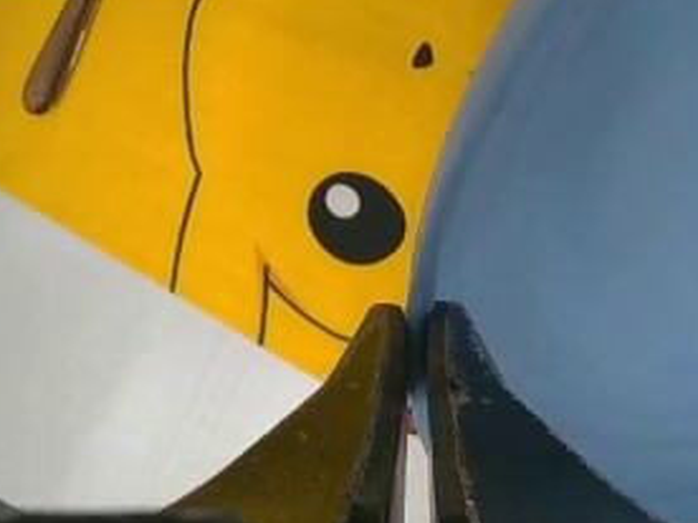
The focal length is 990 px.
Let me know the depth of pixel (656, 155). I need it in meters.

0.152 meters

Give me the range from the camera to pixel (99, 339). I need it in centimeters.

34.6 centimeters

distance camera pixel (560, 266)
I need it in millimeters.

159 millimeters

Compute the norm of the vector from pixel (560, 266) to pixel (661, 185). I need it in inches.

0.8 inches

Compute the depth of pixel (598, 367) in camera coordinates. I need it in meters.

0.176 meters

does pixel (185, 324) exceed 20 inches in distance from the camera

no

